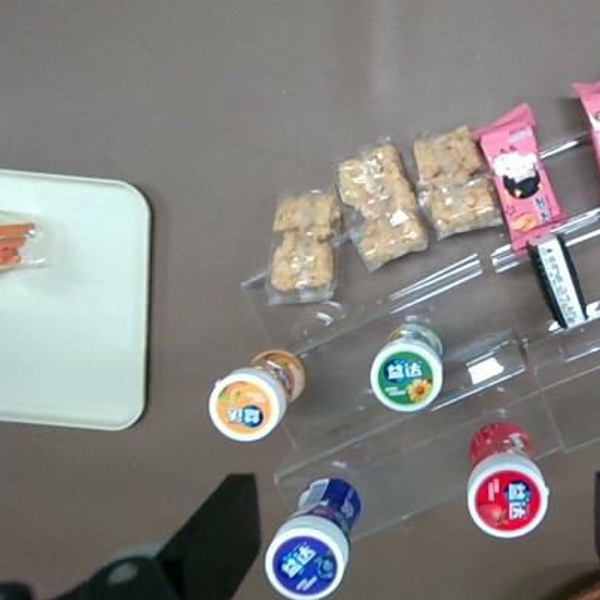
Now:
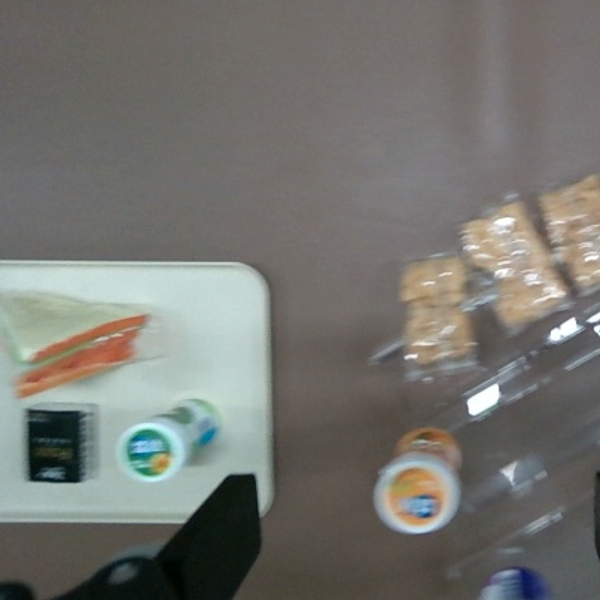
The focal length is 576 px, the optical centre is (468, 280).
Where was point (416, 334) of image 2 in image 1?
[281, 262]
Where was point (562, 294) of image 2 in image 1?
[417, 235]
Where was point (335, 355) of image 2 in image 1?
[212, 278]
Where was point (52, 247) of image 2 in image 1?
out of view
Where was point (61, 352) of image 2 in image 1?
out of view
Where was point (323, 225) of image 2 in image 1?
[208, 153]
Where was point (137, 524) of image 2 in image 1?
[14, 424]
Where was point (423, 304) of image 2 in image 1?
[291, 235]
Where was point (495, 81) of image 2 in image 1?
[381, 27]
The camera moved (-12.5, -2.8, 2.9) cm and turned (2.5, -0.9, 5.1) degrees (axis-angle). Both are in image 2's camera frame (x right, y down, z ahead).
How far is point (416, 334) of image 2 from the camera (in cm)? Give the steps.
Same point in image 1: (281, 262)
Lens distortion: small
Without the rotation = (281, 262) rotated by (-2.5, 0.9, -5.1) degrees = (291, 303)
Shift in x = 291 - 416 = -125 px
Pixels from centre = 291 - 468 = -177 px
Depth = (focal length * move right - pixels from centre * move ahead) / shift = (576 * (-12.5) - (-177) * 2.9) / (-125) = (-7200 - (-513.3)) / (-125) = -6686.7 / (-125) = 53.5 cm
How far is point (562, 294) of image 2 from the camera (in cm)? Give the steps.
Same point in image 1: (417, 235)
Lens distortion: small
Without the rotation = (417, 235) rotated by (-2.5, 0.9, -5.1) degrees = (424, 265)
Shift in x = 424 - 562 = -138 px
Pixels from centre = 424 - 468 = -44 px
Depth = (focal length * move right - pixels from centre * move ahead) / shift = (576 * (-12.5) - (-44) * 2.9) / (-138) = (-7200 - (-127.6)) / (-138) = -7072.4 / (-138) = 51.2 cm
